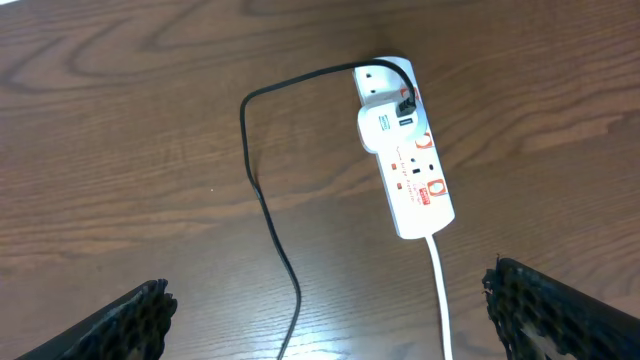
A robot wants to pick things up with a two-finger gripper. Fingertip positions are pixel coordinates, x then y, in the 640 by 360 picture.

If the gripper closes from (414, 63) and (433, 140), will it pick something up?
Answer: No

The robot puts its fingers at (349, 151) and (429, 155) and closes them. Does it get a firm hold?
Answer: No

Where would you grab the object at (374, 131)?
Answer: [[349, 129], [420, 88]]

